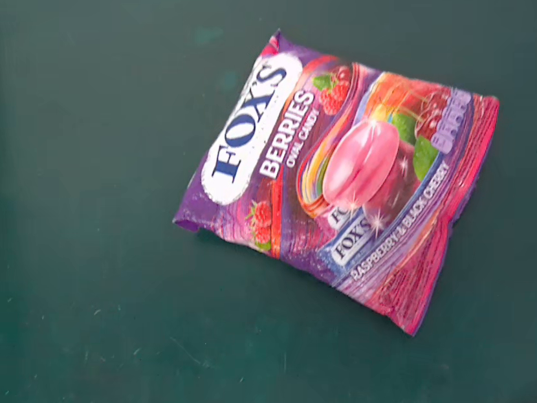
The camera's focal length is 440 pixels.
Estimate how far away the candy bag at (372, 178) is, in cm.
24.9
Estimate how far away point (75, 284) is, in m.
0.272
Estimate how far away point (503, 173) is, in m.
0.253
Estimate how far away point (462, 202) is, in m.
0.242
